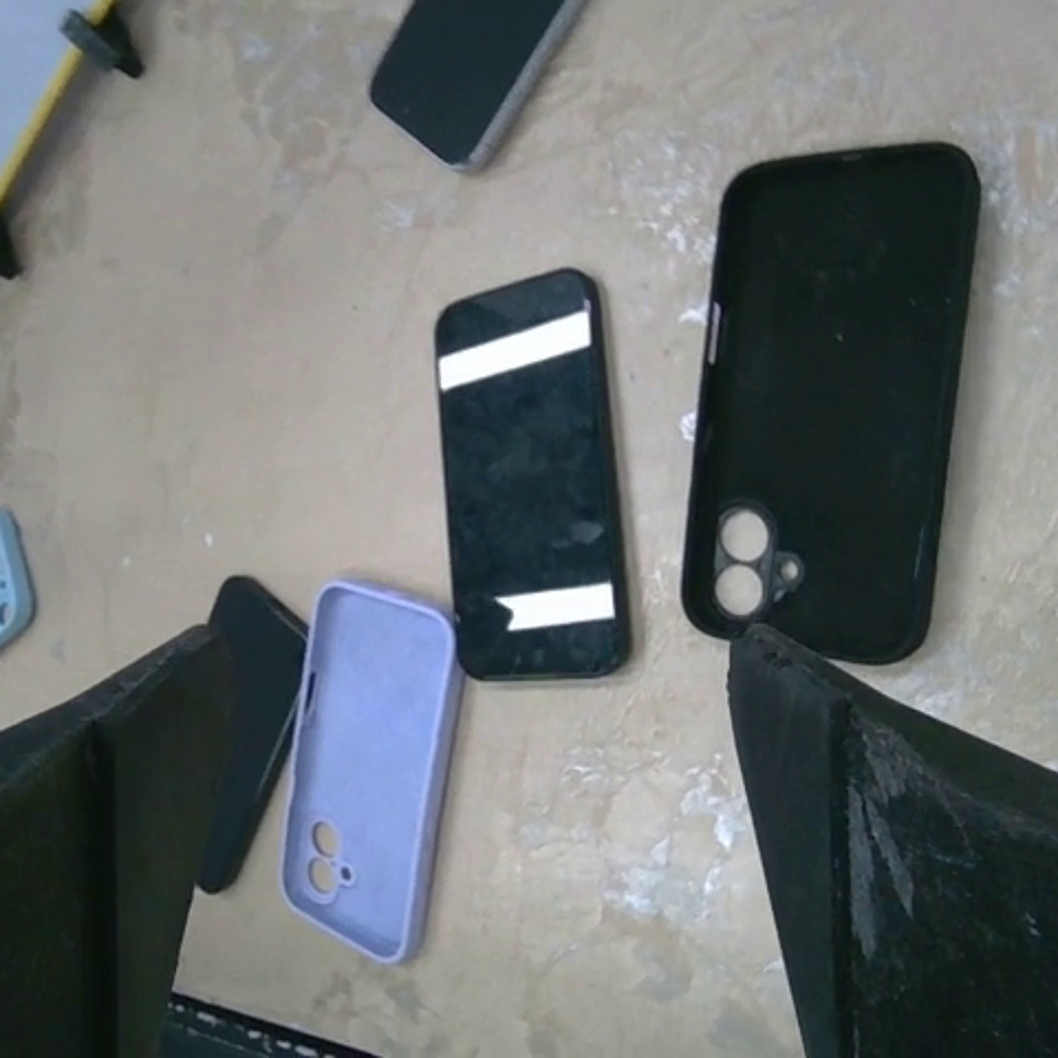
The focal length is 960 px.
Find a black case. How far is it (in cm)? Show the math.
Pixel: (261, 629)
Opposite edges: (248, 849), (259, 585)
Span in pixels = sqrt((259 - 248)^2 + (849 - 585)^2) = 264 px
True span ≈ 12.5 cm
Depth = focal length * true span / span in pixels = 960 * 12.5 / 264 = 45.5 cm
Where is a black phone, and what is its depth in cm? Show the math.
Pixel: (527, 424)
Opposite edges: (515, 285), (547, 678)
Span in pixels = sqrt((547 - 515)^2 + (678 - 285)^2) = 394 px
True span ≈ 14.5 cm
Depth = focal length * true span / span in pixels = 960 * 14.5 / 394 = 35.3 cm
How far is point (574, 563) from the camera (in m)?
0.340
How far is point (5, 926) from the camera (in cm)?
8.0
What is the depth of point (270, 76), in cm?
44.1
